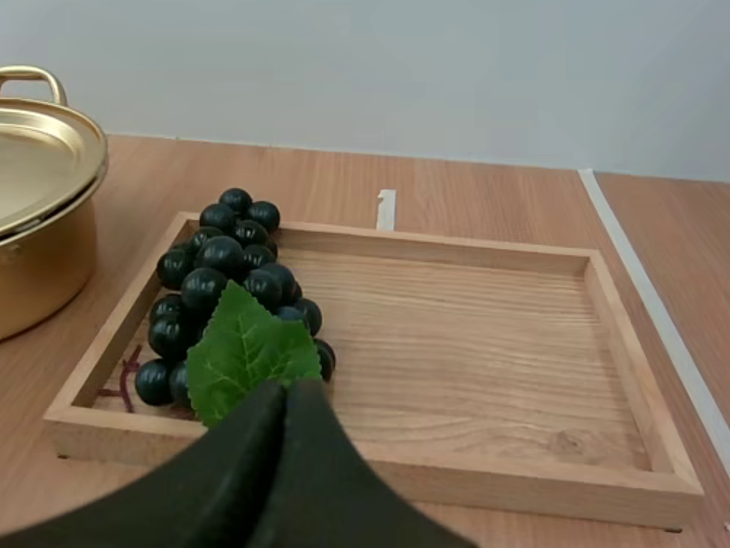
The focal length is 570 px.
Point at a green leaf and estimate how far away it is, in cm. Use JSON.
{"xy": [245, 347], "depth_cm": 22.2}
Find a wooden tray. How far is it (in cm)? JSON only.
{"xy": [494, 386], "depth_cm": 27.2}
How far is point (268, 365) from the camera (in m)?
0.225
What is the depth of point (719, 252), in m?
0.385
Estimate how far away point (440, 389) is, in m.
0.269
